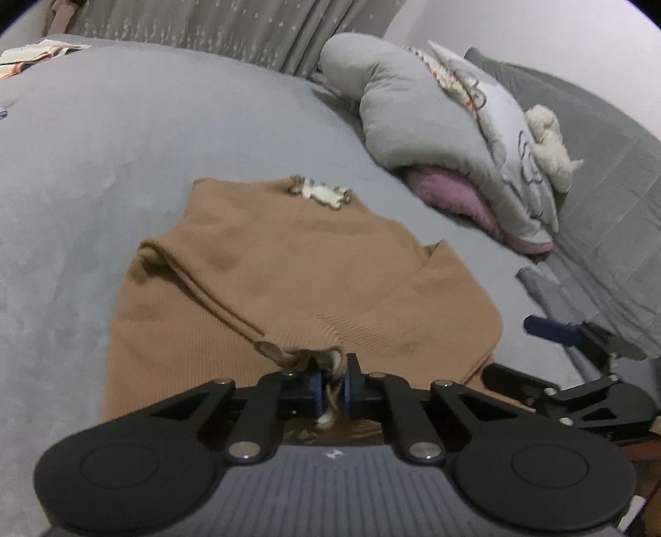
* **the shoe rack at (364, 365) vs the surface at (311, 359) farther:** shoe rack not visible
* **the surface at (89, 424) camera range:** 4.5 inches
* **the grey bed at (103, 136) depth from viewpoint:** 11.0 inches
* **the surface at (298, 295) range from camera:** 9.6 inches
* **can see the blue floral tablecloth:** nope
